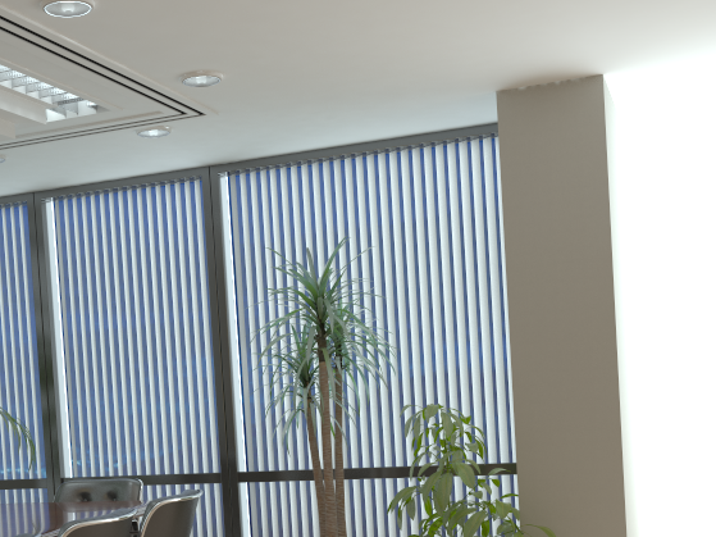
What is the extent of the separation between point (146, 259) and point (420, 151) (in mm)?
2241

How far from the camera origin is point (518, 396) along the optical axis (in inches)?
267

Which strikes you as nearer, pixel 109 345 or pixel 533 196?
pixel 533 196

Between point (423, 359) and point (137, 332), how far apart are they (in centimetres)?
225

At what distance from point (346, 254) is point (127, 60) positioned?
2.89 m

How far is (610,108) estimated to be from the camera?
7203 mm

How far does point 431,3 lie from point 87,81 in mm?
1864

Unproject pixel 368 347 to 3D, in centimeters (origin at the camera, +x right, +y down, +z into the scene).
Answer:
(7, 56, 808)

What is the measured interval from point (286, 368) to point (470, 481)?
5.37 feet

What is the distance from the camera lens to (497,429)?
7.81 m

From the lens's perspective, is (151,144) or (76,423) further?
(76,423)

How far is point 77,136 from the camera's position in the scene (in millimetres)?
7100

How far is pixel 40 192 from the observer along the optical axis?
8.82m

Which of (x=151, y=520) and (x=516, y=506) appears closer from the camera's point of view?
(x=151, y=520)

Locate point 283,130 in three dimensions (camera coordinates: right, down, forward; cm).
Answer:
(-49, -88, 748)

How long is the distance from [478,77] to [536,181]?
0.71m

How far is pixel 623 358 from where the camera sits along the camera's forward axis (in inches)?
278

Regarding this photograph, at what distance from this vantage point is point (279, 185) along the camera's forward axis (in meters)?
8.40

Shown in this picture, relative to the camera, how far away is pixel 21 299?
899 centimetres

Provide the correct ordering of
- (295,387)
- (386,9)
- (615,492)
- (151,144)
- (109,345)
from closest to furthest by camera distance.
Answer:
(386,9)
(615,492)
(295,387)
(151,144)
(109,345)

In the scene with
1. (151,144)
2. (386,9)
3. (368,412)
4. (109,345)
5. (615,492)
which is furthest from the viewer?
(109,345)

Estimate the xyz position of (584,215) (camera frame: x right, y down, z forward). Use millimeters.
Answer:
(1290, -285, 6767)

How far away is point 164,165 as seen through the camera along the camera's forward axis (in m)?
8.29
